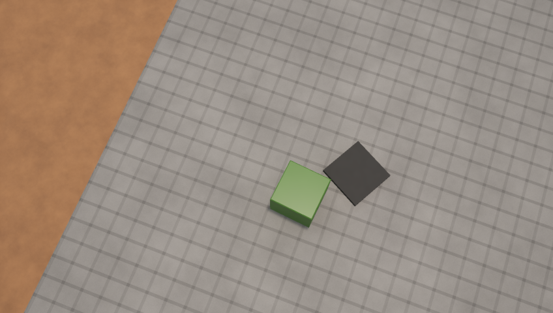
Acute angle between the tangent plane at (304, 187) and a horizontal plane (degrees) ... 0
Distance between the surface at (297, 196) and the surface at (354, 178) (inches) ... 3.2
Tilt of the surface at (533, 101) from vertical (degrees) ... 90
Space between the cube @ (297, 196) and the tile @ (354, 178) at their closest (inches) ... 0.4
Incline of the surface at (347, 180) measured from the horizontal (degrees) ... 0
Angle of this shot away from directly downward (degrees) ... 17
